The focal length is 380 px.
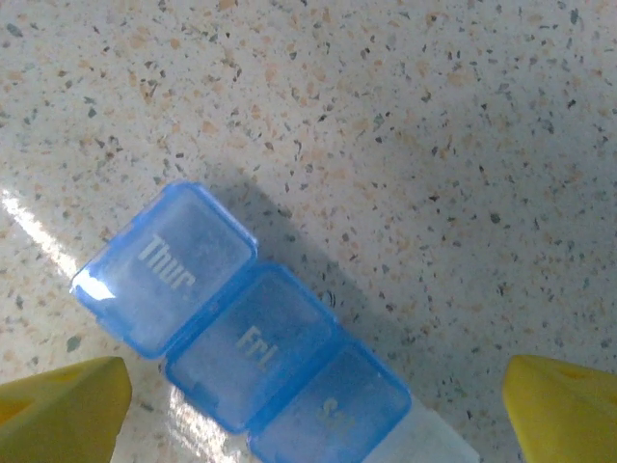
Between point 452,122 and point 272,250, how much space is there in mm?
72

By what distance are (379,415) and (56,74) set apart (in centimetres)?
13.2

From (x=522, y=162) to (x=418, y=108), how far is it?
0.133 ft

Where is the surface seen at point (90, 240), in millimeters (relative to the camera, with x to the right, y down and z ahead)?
(-63, 2, 108)

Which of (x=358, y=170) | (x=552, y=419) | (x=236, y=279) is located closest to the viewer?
(x=552, y=419)

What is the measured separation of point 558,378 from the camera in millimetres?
76

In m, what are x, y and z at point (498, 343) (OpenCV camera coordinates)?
(0.064, 0.037, 0.127)

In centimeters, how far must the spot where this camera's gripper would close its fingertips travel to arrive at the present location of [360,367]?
1.7

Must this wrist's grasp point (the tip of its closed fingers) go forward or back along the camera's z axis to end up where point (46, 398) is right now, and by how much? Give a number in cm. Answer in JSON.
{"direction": "back", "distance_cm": 2.4}

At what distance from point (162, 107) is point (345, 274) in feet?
0.243

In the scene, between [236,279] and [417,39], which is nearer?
[236,279]

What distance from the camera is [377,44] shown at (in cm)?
11.8

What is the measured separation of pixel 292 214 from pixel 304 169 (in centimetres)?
1.4

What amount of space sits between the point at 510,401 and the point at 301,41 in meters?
0.115

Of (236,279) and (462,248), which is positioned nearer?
(236,279)

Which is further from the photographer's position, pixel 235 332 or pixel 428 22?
pixel 428 22

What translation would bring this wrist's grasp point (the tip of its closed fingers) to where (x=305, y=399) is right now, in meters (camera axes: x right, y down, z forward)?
(-0.003, 0.010, 0.009)

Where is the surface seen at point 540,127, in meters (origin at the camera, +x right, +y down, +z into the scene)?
(0.078, -0.037, 0.127)

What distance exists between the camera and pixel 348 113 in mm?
118

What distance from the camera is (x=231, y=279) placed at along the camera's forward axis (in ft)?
0.319

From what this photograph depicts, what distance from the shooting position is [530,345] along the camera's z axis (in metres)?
0.129

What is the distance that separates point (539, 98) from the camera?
12.7cm

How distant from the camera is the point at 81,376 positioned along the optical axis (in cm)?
7.8

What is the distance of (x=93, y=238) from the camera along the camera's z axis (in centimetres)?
10.8

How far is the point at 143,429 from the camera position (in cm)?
11.1

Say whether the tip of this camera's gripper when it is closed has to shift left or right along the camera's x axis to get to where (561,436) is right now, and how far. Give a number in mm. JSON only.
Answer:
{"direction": "right", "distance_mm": 49}

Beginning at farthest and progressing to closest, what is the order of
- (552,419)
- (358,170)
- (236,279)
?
1. (358,170)
2. (236,279)
3. (552,419)
